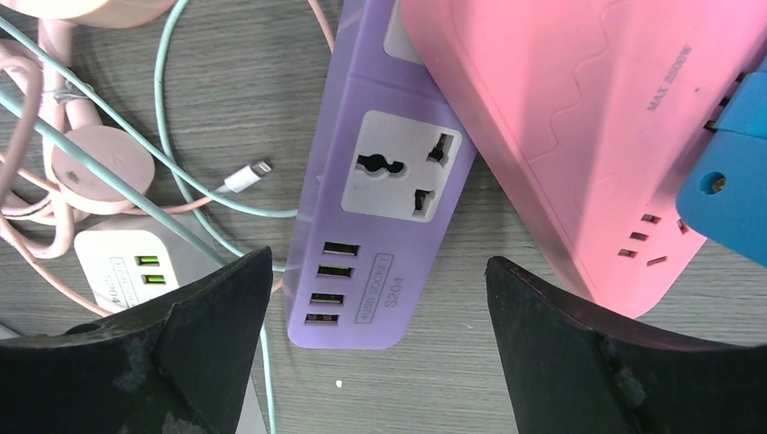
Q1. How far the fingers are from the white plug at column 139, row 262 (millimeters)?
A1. Around 109 mm to the white plug at column 139, row 262.

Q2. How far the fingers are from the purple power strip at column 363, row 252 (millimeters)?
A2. I estimate 17 mm.

